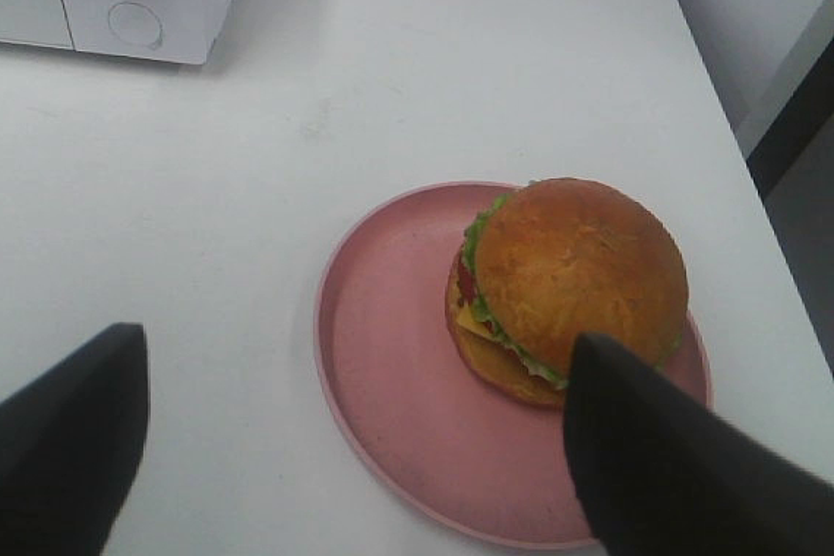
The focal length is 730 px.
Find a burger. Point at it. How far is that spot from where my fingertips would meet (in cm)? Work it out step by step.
Where the fingertips would meet: pixel (367, 380), depth ≈ 12.0 cm
Burger: pixel (571, 283), depth ≈ 31.9 cm
Ahead = object depth - fingertip depth = 31.9 - 12.0 = 19.9 cm
Right of the fingertips ≈ 8.9 cm
Down from the fingertips ≈ 0.9 cm
Distance = √(ahead² + right² + down²) = √(19.9² + 8.9² + 0.9²) = 21.8 cm
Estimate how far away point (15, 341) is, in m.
0.381
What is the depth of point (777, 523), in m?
0.072
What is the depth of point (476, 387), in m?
0.373
